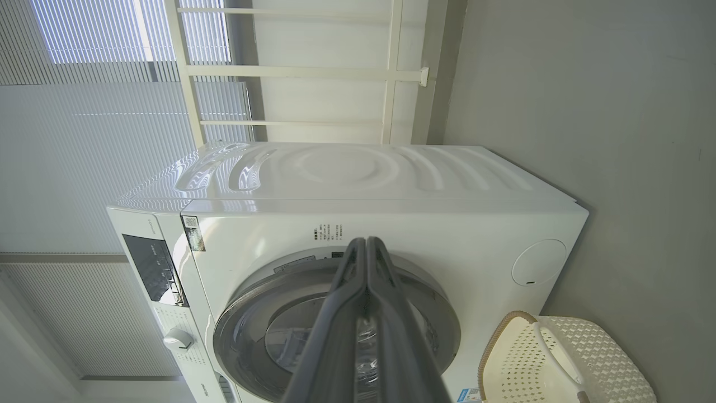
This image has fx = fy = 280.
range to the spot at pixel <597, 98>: 14.0 in
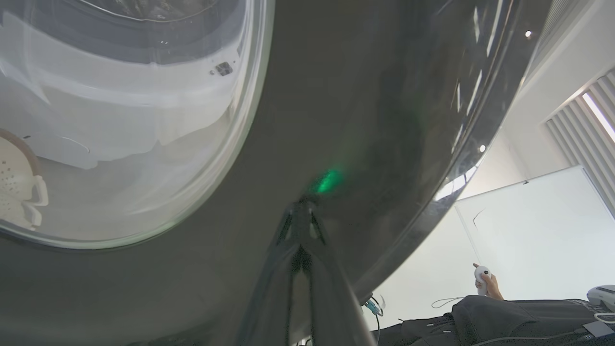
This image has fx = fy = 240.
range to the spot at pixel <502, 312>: 33.3 in
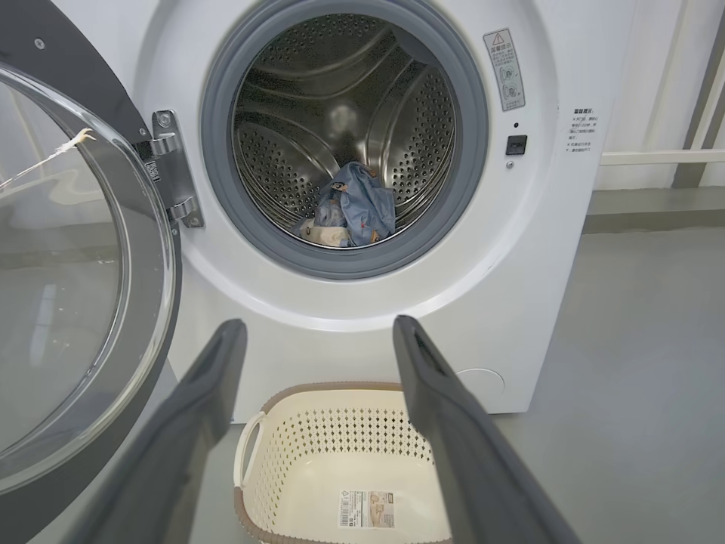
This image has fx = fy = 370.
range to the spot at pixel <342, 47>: 23.1 in
